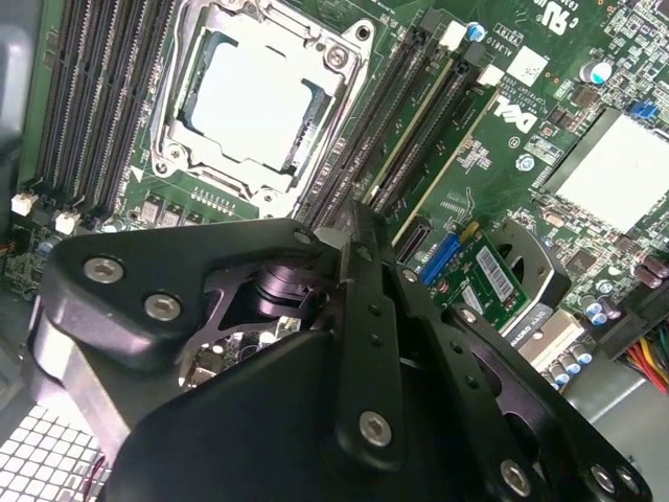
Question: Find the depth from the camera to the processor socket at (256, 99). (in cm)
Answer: approximately 17.3 centimetres

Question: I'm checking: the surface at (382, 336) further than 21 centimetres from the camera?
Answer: no

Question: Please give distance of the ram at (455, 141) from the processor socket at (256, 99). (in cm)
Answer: approximately 8.3 centimetres

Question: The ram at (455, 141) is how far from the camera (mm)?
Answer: approximately 163 millimetres

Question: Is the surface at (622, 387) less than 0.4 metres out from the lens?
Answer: yes

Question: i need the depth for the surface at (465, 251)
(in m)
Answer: approximately 0.193 metres

